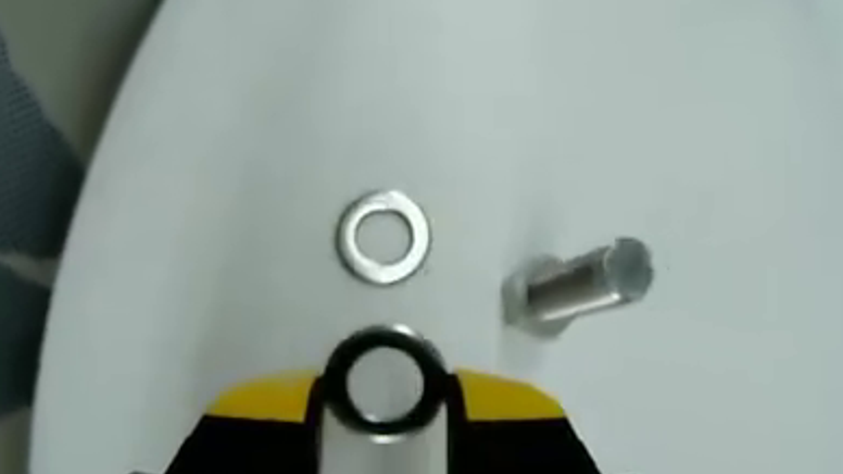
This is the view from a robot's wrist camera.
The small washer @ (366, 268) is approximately 3.6 centimetres in width.
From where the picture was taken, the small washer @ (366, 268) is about 16.9 centimetres away.
